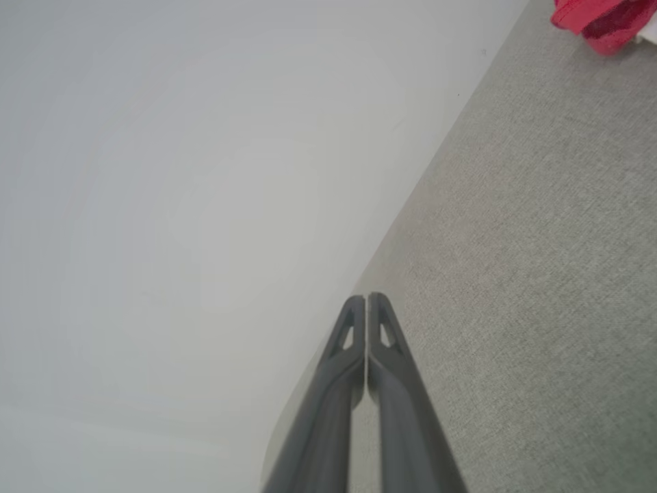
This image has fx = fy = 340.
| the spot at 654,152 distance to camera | 5 inches |
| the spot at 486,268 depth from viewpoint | 9 inches |
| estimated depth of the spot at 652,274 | 5 inches |
